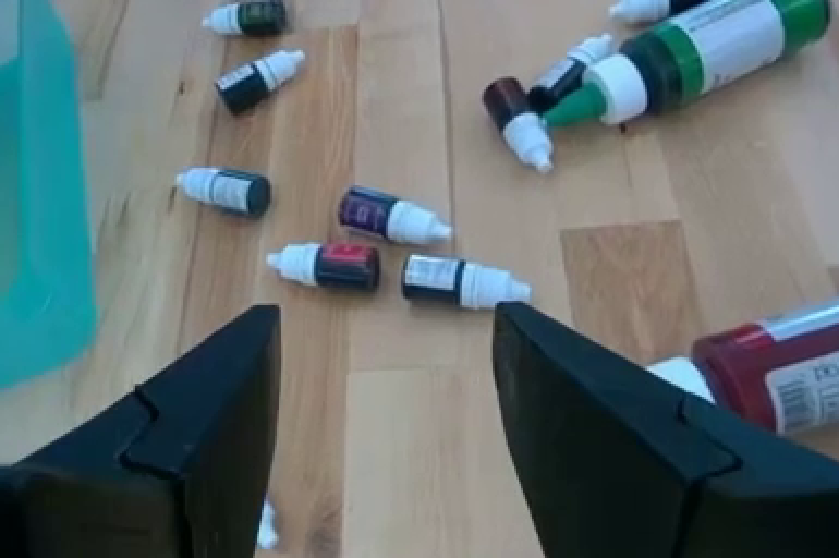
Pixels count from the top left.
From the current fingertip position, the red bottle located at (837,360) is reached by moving 141 millimetres right, 56 millimetres down and 84 millimetres forward.
